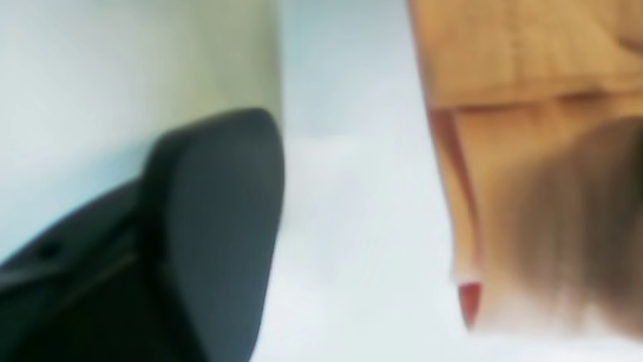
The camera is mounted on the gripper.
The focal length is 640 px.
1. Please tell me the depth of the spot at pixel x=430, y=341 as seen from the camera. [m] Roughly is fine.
It's 0.13 m away.
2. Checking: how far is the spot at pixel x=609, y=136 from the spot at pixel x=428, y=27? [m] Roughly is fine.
Approximately 0.03 m.
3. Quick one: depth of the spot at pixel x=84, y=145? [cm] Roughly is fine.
Approximately 13 cm.
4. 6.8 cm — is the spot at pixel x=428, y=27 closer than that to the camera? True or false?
false
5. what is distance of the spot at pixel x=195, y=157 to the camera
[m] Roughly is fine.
Roughly 0.09 m.
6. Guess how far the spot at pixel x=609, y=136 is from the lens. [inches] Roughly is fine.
It's 4 in away.
